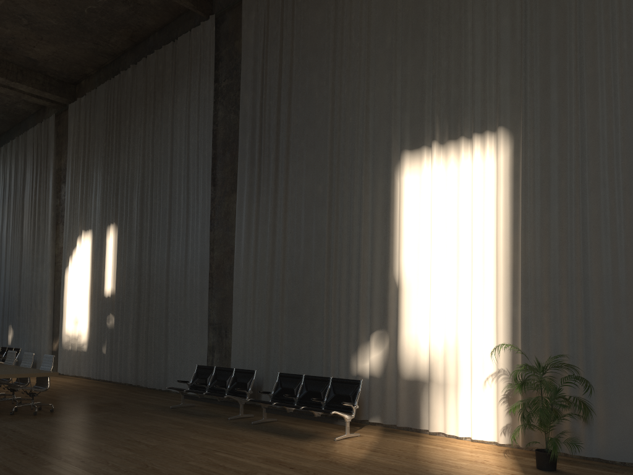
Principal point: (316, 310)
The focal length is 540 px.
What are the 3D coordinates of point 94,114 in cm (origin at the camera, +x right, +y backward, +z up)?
(-660, -1619, 586)

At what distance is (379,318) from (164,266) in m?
6.62

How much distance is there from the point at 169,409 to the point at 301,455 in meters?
4.46

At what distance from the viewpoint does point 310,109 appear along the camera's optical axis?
398 inches

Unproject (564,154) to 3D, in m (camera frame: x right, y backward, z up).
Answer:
(3.19, -6.99, 2.01)

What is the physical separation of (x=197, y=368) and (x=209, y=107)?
5.94 metres

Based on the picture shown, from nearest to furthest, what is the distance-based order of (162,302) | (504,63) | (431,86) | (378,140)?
1. (504,63)
2. (431,86)
3. (378,140)
4. (162,302)

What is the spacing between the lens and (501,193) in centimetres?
751

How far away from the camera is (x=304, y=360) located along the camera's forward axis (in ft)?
32.6

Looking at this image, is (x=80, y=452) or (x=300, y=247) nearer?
(x=80, y=452)

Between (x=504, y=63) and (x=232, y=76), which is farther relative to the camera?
(x=232, y=76)

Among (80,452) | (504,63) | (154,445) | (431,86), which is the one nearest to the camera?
(80,452)

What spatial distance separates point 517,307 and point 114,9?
40.1ft

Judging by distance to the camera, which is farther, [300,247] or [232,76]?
[232,76]

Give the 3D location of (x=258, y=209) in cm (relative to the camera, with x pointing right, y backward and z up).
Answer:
(-118, -1100, 206)

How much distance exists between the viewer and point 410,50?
8672 millimetres

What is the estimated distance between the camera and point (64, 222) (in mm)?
17306

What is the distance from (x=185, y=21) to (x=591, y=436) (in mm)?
12824

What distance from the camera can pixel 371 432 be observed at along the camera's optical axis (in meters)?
8.44

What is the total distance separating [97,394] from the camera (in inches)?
493

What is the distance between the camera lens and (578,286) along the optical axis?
678 centimetres

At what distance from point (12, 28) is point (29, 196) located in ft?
21.4

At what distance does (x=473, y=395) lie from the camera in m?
7.65
